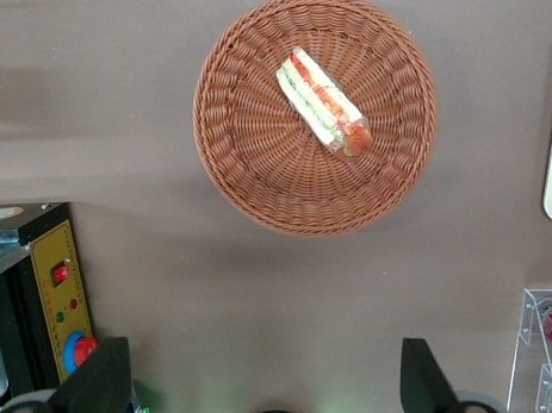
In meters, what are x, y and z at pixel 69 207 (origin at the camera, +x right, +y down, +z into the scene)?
(-0.293, 0.001, 0.675)

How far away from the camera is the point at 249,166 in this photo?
2.029ft

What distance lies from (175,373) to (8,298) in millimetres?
284

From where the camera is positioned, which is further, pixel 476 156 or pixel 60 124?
pixel 60 124

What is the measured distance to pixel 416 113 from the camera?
554 millimetres

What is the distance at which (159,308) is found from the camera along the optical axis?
28.07 inches

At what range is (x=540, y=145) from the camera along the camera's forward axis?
58.7cm

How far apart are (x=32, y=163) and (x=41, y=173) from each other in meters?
0.02

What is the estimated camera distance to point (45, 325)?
60.8 centimetres

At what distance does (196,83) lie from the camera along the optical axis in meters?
0.61

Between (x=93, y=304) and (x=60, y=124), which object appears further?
(x=93, y=304)

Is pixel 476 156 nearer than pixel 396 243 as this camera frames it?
Yes

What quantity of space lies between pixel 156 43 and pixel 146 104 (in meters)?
0.08

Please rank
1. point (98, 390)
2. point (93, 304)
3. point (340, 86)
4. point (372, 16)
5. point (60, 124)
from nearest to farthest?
point (98, 390)
point (372, 16)
point (340, 86)
point (60, 124)
point (93, 304)

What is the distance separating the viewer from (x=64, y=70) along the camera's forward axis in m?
0.62

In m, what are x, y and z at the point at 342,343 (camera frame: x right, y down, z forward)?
(0.103, 0.209, 0.703)

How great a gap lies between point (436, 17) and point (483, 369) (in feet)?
1.71

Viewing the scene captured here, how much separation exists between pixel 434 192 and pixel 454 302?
0.572 feet

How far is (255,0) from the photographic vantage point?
1.870 ft

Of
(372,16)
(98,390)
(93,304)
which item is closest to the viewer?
(98,390)

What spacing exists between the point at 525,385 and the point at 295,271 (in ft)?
1.31

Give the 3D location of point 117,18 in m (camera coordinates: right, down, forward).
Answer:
(-0.200, -0.239, 0.592)

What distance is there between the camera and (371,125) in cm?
58.3
